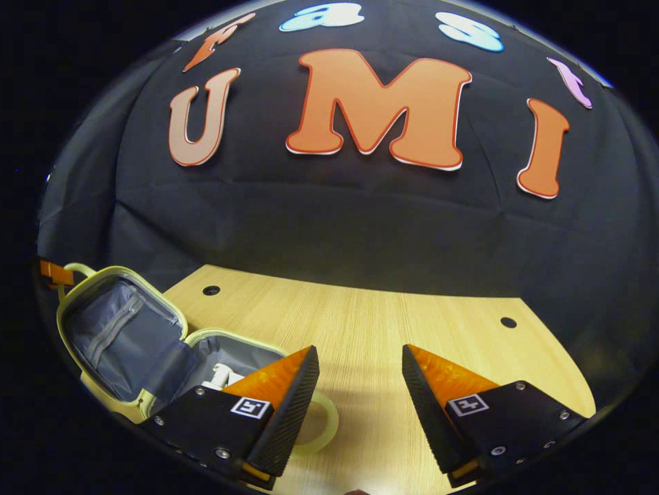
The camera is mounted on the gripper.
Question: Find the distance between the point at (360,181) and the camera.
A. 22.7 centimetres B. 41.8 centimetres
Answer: B.

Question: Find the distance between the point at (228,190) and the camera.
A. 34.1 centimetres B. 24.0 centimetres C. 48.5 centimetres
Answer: C.

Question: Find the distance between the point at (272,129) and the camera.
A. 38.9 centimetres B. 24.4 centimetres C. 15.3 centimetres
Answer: A.

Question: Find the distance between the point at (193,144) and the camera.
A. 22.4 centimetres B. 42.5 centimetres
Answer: B.

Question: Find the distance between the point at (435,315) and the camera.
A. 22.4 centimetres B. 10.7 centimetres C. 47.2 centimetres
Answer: C.

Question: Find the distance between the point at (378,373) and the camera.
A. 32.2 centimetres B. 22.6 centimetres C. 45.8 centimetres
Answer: A.

